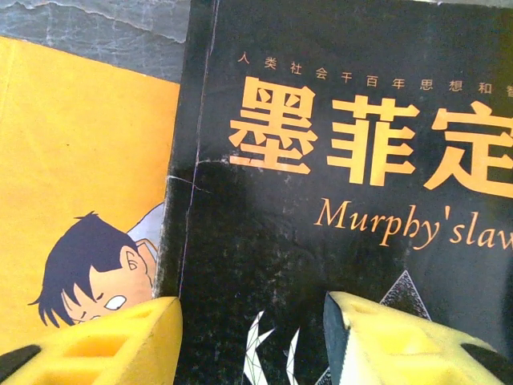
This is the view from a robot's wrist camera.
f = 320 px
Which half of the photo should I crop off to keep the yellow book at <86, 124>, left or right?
right
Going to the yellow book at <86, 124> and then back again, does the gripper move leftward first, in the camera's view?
yes
